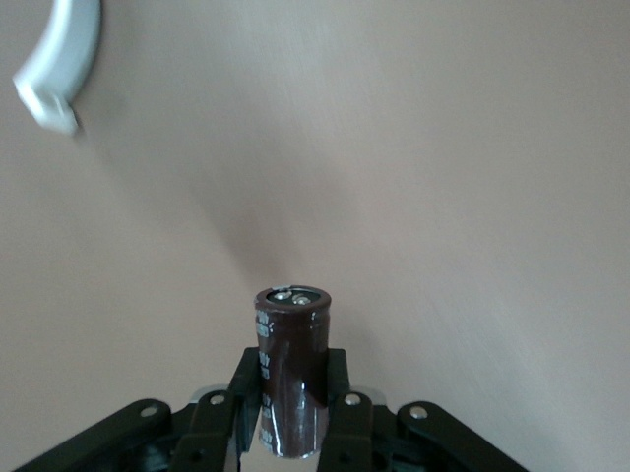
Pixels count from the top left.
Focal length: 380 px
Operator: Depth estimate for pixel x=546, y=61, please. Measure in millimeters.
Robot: Pixel x=546, y=61 sits about 215 mm away.
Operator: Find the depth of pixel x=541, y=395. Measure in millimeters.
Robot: Maybe 243 mm.
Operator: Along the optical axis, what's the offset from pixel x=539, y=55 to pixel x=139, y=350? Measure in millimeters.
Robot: 52 mm more distance.
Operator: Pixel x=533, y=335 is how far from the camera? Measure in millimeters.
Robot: The camera is 238 mm from pixel x=533, y=335.
